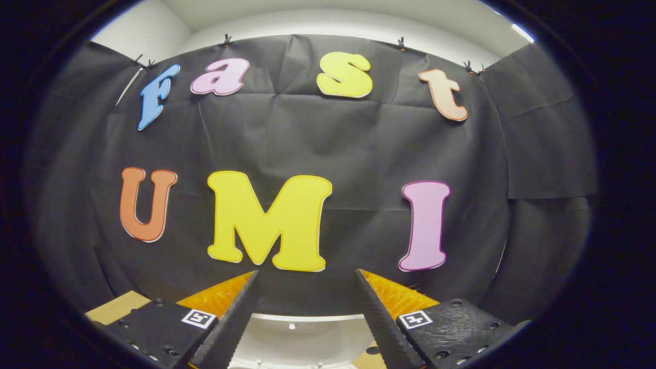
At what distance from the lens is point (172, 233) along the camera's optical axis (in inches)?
16.89

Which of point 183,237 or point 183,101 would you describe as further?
point 183,101

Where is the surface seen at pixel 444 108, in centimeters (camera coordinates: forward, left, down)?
(53.6, -42.1, -30.7)

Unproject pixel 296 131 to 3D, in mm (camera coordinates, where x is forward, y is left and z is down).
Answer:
(512, 86, -169)

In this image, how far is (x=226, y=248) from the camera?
45.5 centimetres

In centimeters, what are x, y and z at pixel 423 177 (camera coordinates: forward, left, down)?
(51.4, -28.2, -2.6)

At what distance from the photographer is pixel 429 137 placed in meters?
0.53

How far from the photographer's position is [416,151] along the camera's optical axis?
1.738ft

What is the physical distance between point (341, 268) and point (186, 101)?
2.653ft

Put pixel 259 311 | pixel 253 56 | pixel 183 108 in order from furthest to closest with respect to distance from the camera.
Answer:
pixel 253 56
pixel 183 108
pixel 259 311

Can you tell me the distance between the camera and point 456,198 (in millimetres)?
503

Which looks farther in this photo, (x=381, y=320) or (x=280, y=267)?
(x=280, y=267)

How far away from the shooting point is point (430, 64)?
560 mm

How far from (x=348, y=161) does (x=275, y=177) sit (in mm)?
201

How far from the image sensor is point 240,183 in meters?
0.47

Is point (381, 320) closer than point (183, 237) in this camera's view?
Yes

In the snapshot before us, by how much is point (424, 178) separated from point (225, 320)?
1.875 feet

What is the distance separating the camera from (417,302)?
0.09 metres

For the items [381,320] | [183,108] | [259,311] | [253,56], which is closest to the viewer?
[381,320]

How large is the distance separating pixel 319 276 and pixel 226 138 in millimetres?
519

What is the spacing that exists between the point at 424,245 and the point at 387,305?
1.551ft

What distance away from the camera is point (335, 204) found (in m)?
0.49

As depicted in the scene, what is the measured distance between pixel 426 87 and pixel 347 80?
0.990 feet
